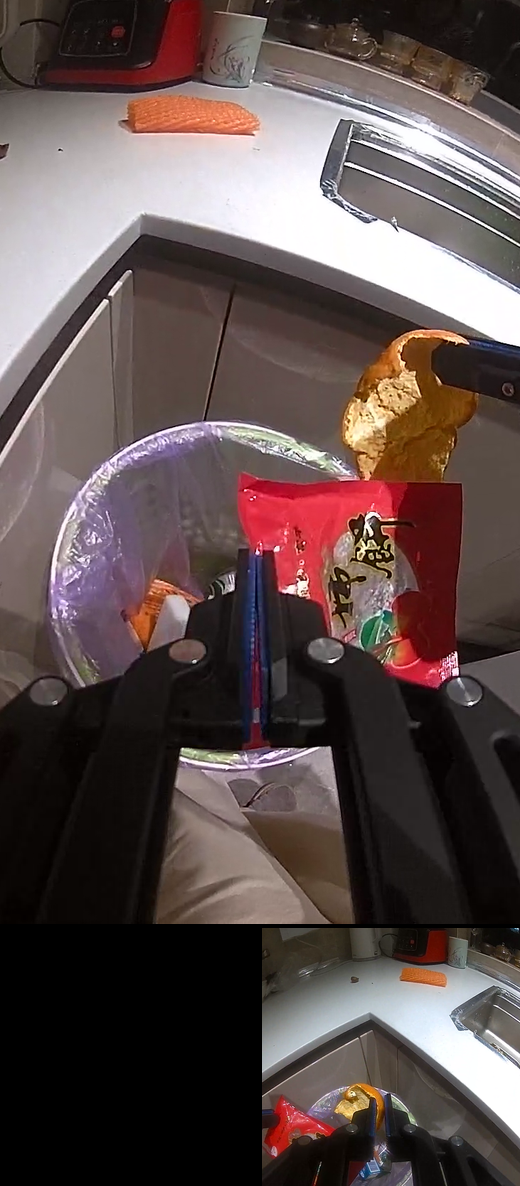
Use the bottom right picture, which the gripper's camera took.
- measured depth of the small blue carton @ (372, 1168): 14 inches
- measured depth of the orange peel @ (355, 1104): 5 inches
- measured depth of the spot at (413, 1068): 11 inches
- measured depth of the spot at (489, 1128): 7 inches
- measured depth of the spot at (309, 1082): 12 inches
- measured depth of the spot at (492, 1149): 7 inches
